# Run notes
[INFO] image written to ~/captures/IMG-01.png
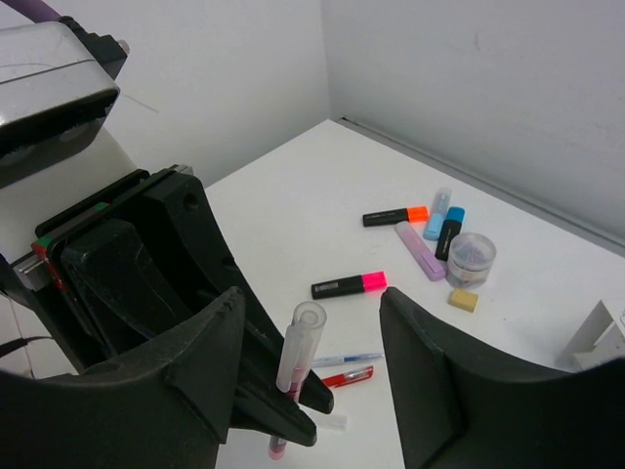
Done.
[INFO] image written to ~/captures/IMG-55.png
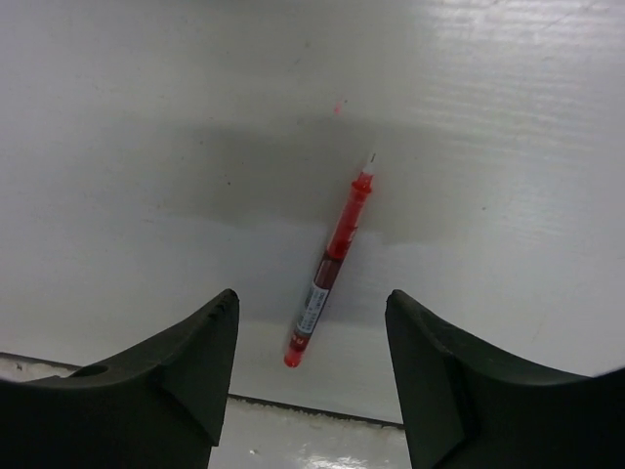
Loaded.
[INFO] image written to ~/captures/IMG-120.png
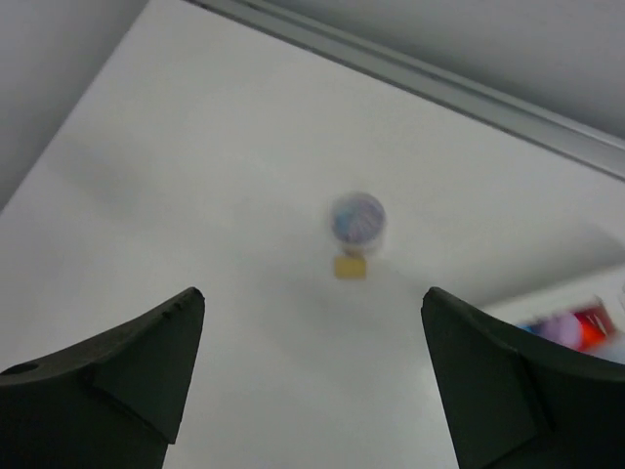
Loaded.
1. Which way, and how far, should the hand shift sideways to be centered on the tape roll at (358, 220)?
With respect to the gripper tips, the lateral displacement of the tape roll at (358, 220) is 0.047 meters right.
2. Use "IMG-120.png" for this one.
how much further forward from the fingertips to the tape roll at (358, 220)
Along the gripper's pointing direction, the tape roll at (358, 220) lies ahead of the fingertips by 0.201 meters.
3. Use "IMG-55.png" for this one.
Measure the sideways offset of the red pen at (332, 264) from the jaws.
Taken left-right from the claw, the red pen at (332, 264) is located 0.009 meters right.
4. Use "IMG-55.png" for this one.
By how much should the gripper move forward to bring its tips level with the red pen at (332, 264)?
Along the tool axis, the red pen at (332, 264) sits beyond the tool tip by 0.024 meters.
